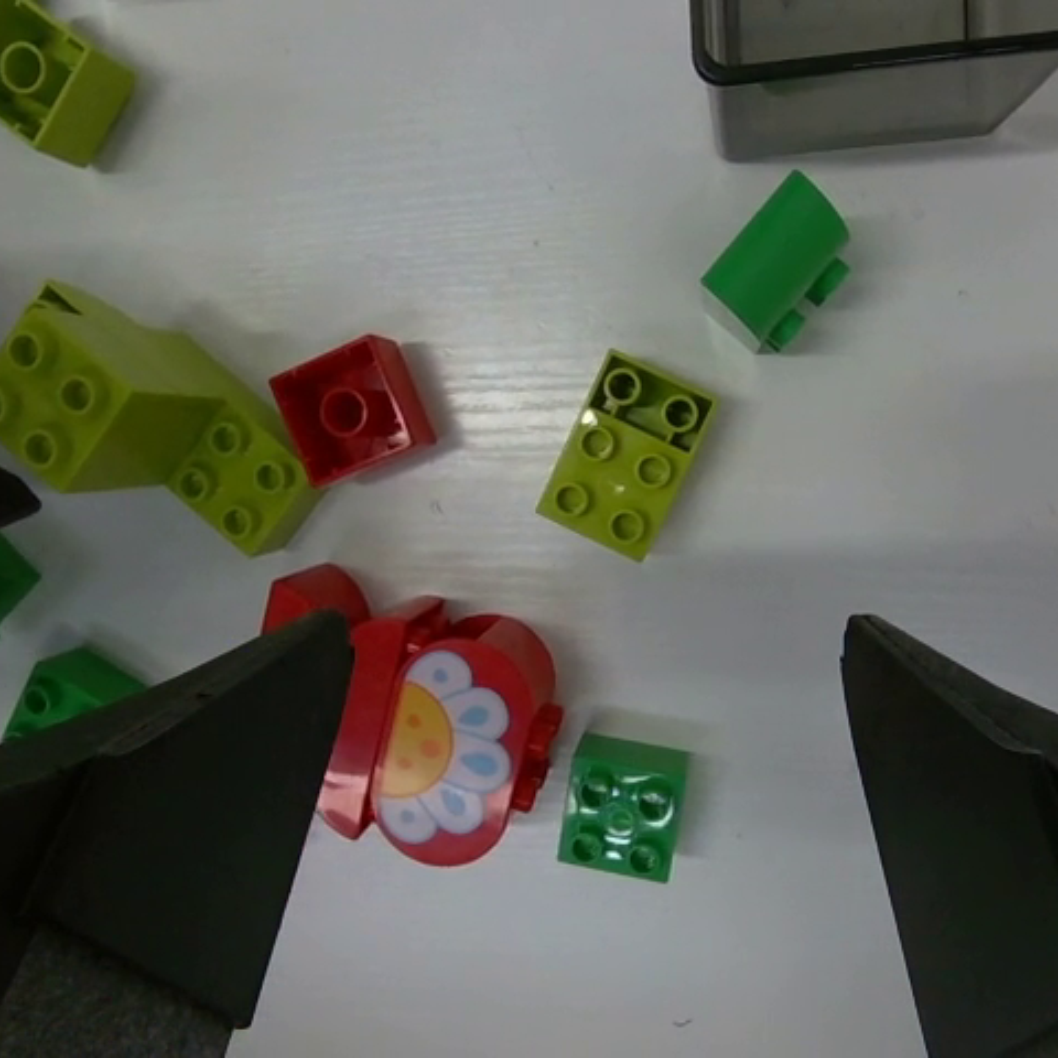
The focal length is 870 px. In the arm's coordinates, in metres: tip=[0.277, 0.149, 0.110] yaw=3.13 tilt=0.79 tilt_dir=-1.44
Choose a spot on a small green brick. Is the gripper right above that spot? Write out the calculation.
Small green brick: pixel (629, 783)
Going straight down, the gripper lands at: (657, 560)
Offset right in the picture: about -0.005 m
Offset up in the picture: about -0.059 m
Picture right, in the arm's axes = (cos(yaw), sin(yaw)) = (cos(3.13), sin(3.13)) = (-1.000, 0.012)
Picture up, in the arm's axes = (-sin(yaw), cos(yaw)) = (-0.012, -1.000)
Move = offset right * picture right + offset up * picture up = -0.005 * (-1.000, 0.012) + (-0.059) * (-0.012, -1.000) = (0.006, 0.059) m
New position = tip + move = (0.277, 0.149) + (0.006, 0.059) = (0.283, 0.208) m
Distance to move = sqrt(0.006^2 + 0.059^2) = 0.059 m
Lined up (within 0.02 m)? 0.059 >= 0.02, so no
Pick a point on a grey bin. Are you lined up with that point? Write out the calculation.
Grey bin: pixel (805, 76)
Going straight down, the gripper lands at: (657, 560)
Offset right in the picture: about 0.036 m
Offset up in the picture: about 0.103 m
Picture right, in the arm's axes = (cos(yaw), sin(yaw)) = (cos(3.13), sin(3.13)) = (-1.000, 0.012)
Picture up, in the arm's axes = (-sin(yaw), cos(yaw)) = (-0.012, -1.000)
Move = offset right * picture right + offset up * picture up = 0.036 * (-1.000, 0.012) + 0.103 * (-0.012, -1.000) = (-0.037, -0.103) m
New position = tip + move = (0.277, 0.149) + (-0.037, -0.103) = (0.240, 0.046) m
Distance to move = sqrt((-0.037)^2 + (-0.103)^2) = 0.109 m
Lined up (within 0.02 m)? 0.109 >= 0.02, so no
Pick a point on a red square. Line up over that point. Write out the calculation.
Red square: pixel (353, 413)
Going straight down, the gripper lands at: (657, 560)
Offset right in the picture: about -0.081 m
Offset up in the picture: about 0.041 m
Picture right, in the arm's axes = (cos(yaw), sin(yaw)) = (cos(3.13), sin(3.13)) = (-1.000, 0.012)
Picture up, in the arm's axes = (-sin(yaw), cos(yaw)) = (-0.012, -1.000)
Move = offset right * picture right + offset up * picture up = -0.081 * (-1.000, 0.012) + 0.041 * (-0.012, -1.000) = (0.081, -0.042) m
New position = tip + move = (0.277, 0.149) + (0.081, -0.042) = (0.358, 0.107) m
Distance to move = sqrt(0.081^2 + (-0.042)^2) = 0.091 m
Already lined up (within 0.02 m)? 0.091 >= 0.02, so no
